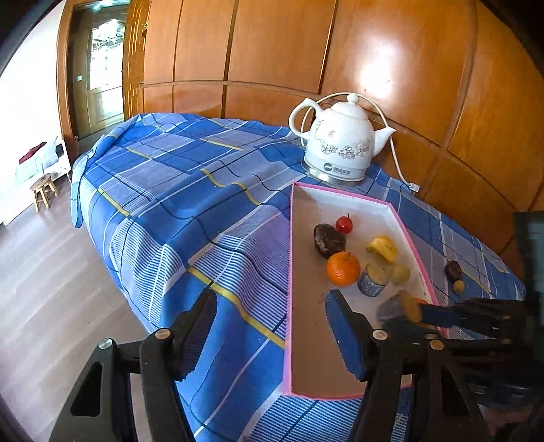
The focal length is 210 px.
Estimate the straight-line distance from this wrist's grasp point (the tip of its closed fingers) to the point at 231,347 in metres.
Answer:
0.077

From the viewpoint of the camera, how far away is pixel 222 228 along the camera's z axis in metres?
0.269

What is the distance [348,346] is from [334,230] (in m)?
0.188

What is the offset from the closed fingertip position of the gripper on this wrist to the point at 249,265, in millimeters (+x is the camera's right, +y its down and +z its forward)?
(-22, -6, 85)

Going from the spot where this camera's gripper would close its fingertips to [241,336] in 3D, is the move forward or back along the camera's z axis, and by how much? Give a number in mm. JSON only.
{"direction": "forward", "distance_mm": 43}

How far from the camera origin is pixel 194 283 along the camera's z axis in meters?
0.207

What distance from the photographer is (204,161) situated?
1.370 feet

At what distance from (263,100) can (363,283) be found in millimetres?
652

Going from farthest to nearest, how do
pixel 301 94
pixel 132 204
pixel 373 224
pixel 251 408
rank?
pixel 301 94
pixel 373 224
pixel 132 204
pixel 251 408

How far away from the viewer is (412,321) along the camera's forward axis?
0.463ft

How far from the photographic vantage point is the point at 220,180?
35.2cm

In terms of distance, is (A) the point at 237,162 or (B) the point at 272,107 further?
(B) the point at 272,107

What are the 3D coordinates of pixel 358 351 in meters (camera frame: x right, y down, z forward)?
(0.034, 0.044, 0.067)

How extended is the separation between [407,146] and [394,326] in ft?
1.689

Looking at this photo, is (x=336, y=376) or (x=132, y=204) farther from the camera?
(x=132, y=204)

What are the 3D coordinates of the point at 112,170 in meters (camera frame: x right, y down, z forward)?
(-0.368, -0.155, 0.363)

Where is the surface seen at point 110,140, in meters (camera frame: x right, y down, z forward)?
(-0.501, -0.304, 0.458)

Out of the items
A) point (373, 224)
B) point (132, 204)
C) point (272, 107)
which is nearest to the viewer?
point (132, 204)

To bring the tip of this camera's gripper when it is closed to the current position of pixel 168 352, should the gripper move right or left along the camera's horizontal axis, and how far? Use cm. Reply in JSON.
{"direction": "left", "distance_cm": 3.9}

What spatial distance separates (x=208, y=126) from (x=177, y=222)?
496mm

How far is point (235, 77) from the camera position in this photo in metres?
0.585

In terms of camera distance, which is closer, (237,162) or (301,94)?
(237,162)

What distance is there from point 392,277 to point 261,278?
16.8cm

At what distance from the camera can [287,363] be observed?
0.452 feet

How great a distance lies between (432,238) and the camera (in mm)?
336

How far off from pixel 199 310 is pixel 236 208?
21.9 centimetres

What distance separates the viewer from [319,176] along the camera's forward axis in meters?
0.417
